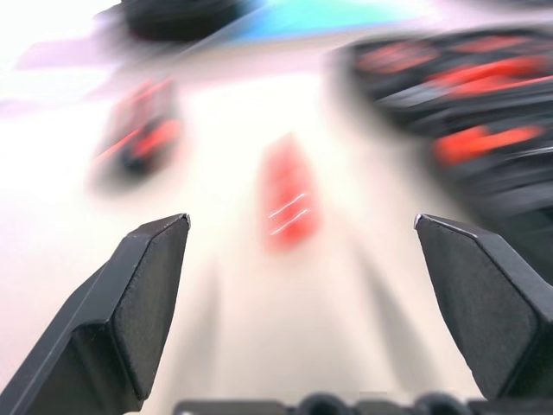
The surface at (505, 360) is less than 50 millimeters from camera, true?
No
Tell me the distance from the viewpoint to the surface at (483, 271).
Looks like 73 millimeters.
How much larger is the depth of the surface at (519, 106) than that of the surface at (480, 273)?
The surface at (519, 106) is farther by 140 millimeters.
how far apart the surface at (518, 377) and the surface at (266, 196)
My estimate is 143 millimeters.
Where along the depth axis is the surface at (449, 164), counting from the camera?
The surface at (449, 164) sits about 187 millimeters away.
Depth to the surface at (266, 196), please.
About 192 millimeters from the camera.
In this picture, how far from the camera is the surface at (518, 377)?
Somewhere near 64 millimeters.
